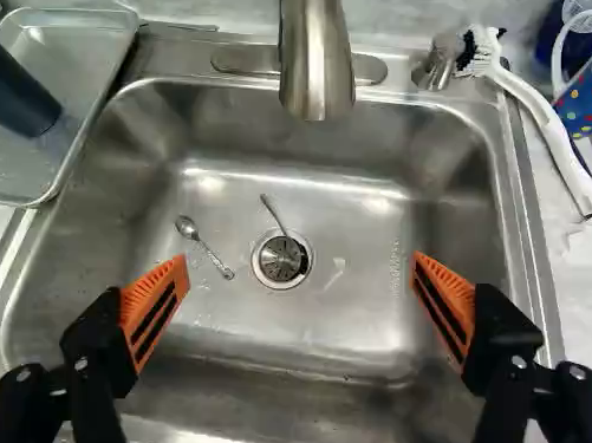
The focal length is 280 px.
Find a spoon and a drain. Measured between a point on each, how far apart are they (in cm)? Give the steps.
Spoon: pixel (184, 225), depth ≈ 54.1 cm
Drain: pixel (281, 260), depth ≈ 53.6 cm
Gap in the image plane ≈ 19.7 cm
Depth gap = 54.1 − 53.6 = 0.5 cm
Straight-line distance = √(gap in the image plane² + depth gap²) = √(19.7² + 0.5²) = 19.7 cm
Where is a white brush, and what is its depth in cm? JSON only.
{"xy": [483, 65], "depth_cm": 38.3}
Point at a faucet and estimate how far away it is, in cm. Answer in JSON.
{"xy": [316, 90], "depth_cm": 17.8}
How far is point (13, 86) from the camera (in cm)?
32.5
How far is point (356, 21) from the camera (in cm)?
42.9
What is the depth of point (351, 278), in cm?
51.8
